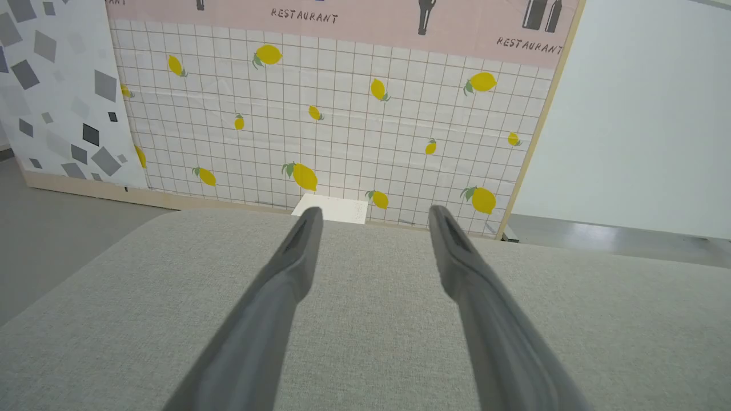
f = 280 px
Question: What distance separates the lemon-print wall seen at (342,132) from the camera, in centimetres? Roughly is fine. Just the number.
Answer: 83

Question: From the camera, how far is pixel (535,248), in centimetres? Roughly is fine. Just the number.
Answer: 41

Question: Depth of pixel (123,297) from the viewer, in centimetres? Roughly is fine. Just the number.
Answer: 26

Question: Is pixel (433,97) more than 100 cm from where the picture was taken? Reply YES or NO.
Answer: NO.

Question: Could you estimate how far pixel (615,88) is from the camera, in centimetres? Roughly is fine. Just the number.
Answer: 88

Question: From the camera, how far is pixel (519,32), in centimetres? Roughly is fine. Just the number.
Answer: 69

Question: Quick sanity check: pixel (350,391) more than 40 cm out from the camera? Reply YES or NO.
Answer: NO.

Question: Need depth of pixel (173,84) from the camera. (Unit: centimetres) Roughly is fine. Just the number.
Answer: 79

